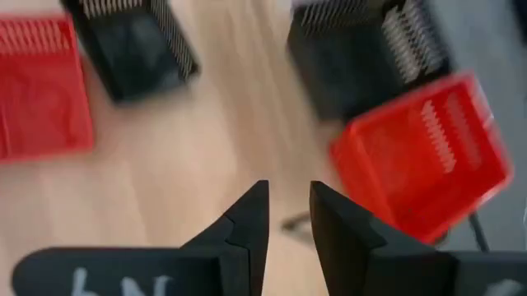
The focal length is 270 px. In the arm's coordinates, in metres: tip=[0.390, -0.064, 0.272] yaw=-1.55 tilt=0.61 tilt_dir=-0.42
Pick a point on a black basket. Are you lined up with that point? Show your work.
Black basket: at (132, 38)
Going straight down, the gripper lands at: (212, 198)
Error right in the image ≈ -0.120 m
Error up in the image ≈ 0.221 m
Image right, in the arm's axes = (cos(yaw), sin(yaw)) = (cos(-1.55), sin(-1.55)) = (0.021, -1.000)
Image up, in the arm's axes = (-sin(yaw), cos(yaw)) = (1.000, 0.021)
Move = error right · image right + error up · image up = -0.120 · (0.021, -1.000) + 0.221 · (1.000, 0.021) = (0.218, 0.125) m
Goal = tip + move = (0.390, -0.064) + (0.218, 0.125) = (0.608, 0.061) m
Distance to move = √(0.218² + 0.125²) = 0.251 m
Lined up (within 0.02 m)? 0.251 ≥ 0.02, so no
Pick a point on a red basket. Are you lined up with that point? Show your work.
Red basket: at (423, 164)
Going straight down, the gripper lands at: (212, 198)
Error right in the image ≈ 0.234 m
Error up in the image ≈ 0.038 m
Image right, in the arm's axes = (cos(yaw), sin(yaw)) = (cos(-1.55), sin(-1.55)) = (0.021, -1.000)
Image up, in the arm's axes = (-sin(yaw), cos(yaw)) = (1.000, 0.021)
Move = error right · image right + error up · image up = 0.234 · (0.021, -1.000) + 0.038 · (1.000, 0.021) = (0.043, -0.233) m
Goal = tip + move = (0.390, -0.064) + (0.043, -0.233) = (0.433, -0.297) m
Distance to move = √(0.043² + (-0.233)²) = 0.237 m
Lined up (within 0.02 m)? 0.237 ≥ 0.02, so no
